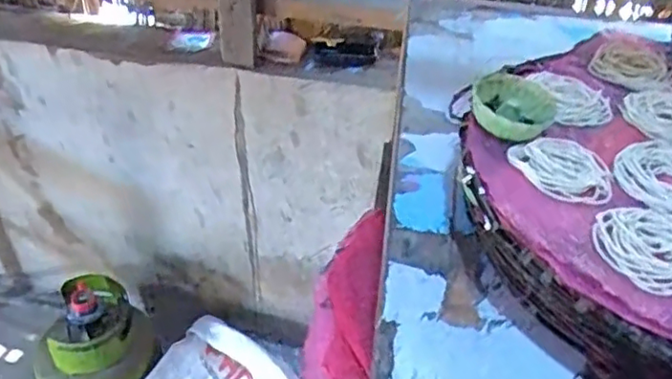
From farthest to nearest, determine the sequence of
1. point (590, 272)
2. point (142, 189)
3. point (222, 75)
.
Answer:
point (142, 189)
point (222, 75)
point (590, 272)

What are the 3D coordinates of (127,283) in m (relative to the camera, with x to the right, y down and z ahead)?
(-0.526, 0.236, 1.561)

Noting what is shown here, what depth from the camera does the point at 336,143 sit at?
112.5 cm

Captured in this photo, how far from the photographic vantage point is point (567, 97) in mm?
501

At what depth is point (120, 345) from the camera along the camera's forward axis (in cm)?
131.3

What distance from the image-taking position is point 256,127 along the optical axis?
1.134 metres

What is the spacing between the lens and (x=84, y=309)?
128.5 cm

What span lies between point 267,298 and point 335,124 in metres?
0.541

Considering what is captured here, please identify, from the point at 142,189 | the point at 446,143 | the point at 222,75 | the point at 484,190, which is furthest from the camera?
the point at 142,189

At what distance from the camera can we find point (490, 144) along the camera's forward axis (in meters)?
0.449

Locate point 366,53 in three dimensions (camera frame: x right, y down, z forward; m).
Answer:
(0.055, -0.247, 1.118)

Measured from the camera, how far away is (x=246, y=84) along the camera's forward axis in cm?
109.6

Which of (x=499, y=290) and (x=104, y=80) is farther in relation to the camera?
(x=104, y=80)

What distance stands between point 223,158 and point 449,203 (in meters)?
0.763

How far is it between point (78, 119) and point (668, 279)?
1127 millimetres

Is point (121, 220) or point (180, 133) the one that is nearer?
point (180, 133)

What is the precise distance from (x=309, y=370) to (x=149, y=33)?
829 millimetres

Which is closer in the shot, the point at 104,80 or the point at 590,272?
the point at 590,272

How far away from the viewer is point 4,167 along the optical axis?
1383 millimetres

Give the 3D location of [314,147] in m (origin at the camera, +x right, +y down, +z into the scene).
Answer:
(-0.041, -0.077, 1.133)

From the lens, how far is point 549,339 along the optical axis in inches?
16.92

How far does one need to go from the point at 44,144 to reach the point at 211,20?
49.0 cm

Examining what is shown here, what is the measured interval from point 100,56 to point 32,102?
8.68 inches
